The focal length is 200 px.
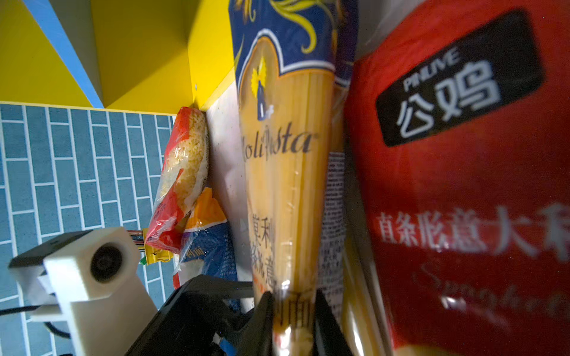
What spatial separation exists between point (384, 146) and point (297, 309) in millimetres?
65

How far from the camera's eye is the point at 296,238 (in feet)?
0.23

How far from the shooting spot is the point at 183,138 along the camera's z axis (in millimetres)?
309

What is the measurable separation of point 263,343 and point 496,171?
0.266 ft

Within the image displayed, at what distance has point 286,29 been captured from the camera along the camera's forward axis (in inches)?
2.74

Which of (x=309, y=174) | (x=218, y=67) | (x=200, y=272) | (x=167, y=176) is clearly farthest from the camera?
(x=167, y=176)

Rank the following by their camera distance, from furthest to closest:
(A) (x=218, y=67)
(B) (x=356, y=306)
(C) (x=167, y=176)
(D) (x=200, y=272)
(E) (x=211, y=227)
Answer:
(C) (x=167, y=176) → (D) (x=200, y=272) → (E) (x=211, y=227) → (A) (x=218, y=67) → (B) (x=356, y=306)

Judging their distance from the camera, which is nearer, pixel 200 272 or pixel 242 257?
pixel 242 257

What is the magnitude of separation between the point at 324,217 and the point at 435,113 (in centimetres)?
4.8

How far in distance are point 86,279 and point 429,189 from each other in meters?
0.15

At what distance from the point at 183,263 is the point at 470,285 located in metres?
0.35

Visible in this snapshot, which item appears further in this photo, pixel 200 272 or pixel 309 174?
pixel 200 272

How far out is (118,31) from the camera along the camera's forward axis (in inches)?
11.43

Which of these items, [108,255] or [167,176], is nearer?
[108,255]

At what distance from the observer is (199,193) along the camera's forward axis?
296 mm

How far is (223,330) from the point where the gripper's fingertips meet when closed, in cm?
8.7

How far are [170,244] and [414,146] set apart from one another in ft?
1.19

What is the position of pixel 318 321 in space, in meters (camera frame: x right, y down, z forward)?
(0.011, 0.047, 0.074)

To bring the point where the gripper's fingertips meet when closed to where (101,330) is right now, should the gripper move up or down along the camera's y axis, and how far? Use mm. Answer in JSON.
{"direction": "down", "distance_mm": 20}

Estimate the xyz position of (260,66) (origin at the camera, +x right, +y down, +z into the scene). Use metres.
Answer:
(-0.011, -0.045, 0.081)

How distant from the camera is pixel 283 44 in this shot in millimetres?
70

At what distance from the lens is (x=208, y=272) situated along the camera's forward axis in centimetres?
27.3

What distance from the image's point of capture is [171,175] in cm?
32.8

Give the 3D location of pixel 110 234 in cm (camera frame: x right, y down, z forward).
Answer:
(-9.7, 2.5, 10.9)

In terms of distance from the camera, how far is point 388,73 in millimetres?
72

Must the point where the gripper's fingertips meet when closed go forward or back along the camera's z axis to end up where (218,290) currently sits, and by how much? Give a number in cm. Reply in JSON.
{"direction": "forward", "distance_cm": 4.3}

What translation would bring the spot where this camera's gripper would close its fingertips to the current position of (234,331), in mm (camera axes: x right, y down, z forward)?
(-39, 50, 52)
